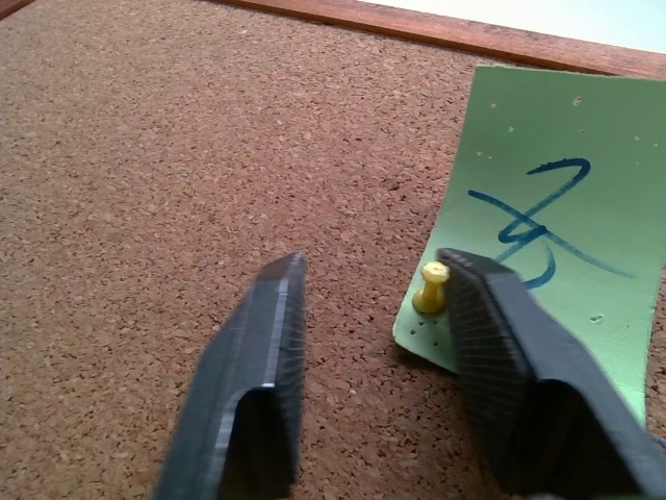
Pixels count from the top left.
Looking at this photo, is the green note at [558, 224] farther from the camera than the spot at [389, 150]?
no
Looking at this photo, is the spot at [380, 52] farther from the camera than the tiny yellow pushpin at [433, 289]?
yes
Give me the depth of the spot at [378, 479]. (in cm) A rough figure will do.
8
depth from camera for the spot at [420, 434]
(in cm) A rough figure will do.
8
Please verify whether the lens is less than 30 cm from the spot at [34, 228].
yes
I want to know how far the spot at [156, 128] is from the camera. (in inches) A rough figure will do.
6
